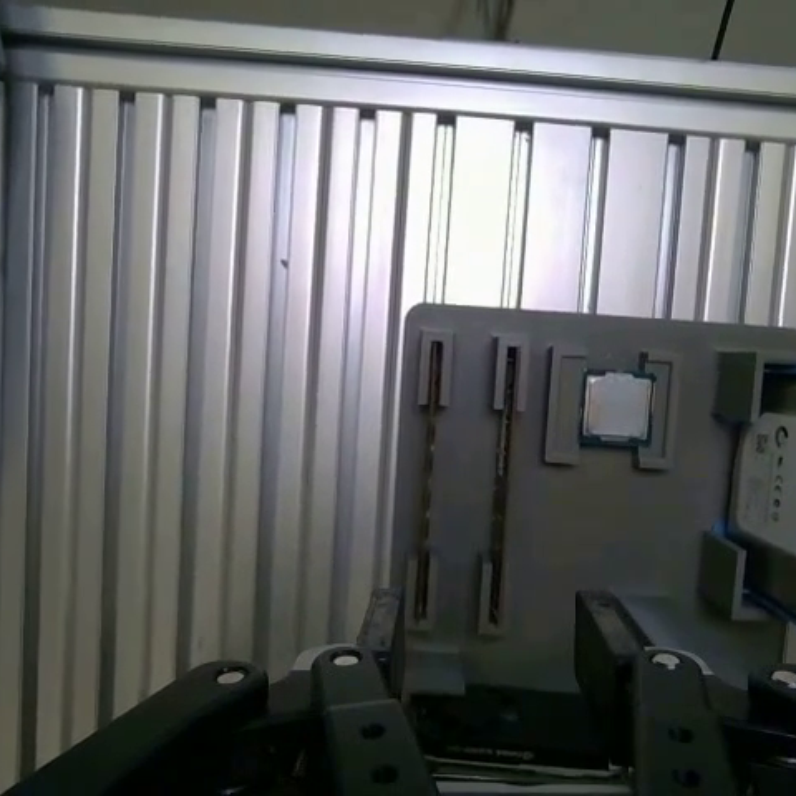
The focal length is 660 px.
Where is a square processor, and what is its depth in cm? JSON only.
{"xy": [617, 398], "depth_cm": 32.0}
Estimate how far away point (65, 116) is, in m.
0.322
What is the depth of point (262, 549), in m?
0.339
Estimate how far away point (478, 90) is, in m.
0.327
